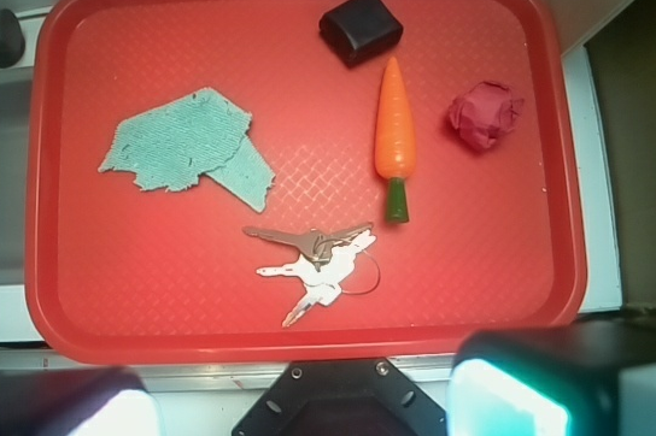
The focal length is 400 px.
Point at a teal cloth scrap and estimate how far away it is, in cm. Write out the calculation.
Pixel: (192, 149)
Opposite edges: (118, 128), (261, 155)
Apparent span = √((261 - 118)² + (155 - 128)²) = 146 px
Physical span ≈ 11.0 cm
Distance = focal length × physical span / apparent span = 400 × 11.0 / 146 = 30.1 cm
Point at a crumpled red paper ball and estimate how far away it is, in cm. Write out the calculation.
Pixel: (484, 115)
Opposite edges: (458, 137), (509, 90)
Apparent span = √((509 - 458)² + (137 - 90)²) = 69 px
Physical span ≈ 4.6 cm
Distance = focal length × physical span / apparent span = 400 × 4.6 / 69 = 26.7 cm
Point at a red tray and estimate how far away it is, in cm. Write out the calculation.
Pixel: (159, 310)
Opposite edges: (29, 172), (573, 152)
Apparent span = √((573 - 29)² + (172 - 152)²) = 544 px
Physical span ≈ 40.2 cm
Distance = focal length × physical span / apparent span = 400 × 40.2 / 544 = 29.6 cm
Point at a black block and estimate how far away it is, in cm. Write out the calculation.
Pixel: (359, 25)
Opposite edges: (333, 50), (386, 8)
Apparent span = √((386 - 333)² + (50 - 8)²) = 68 px
Physical span ≈ 4.9 cm
Distance = focal length × physical span / apparent span = 400 × 4.9 / 68 = 28.8 cm
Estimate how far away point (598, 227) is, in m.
0.301
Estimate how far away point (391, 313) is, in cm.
28.7
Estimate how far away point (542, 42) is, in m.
0.298
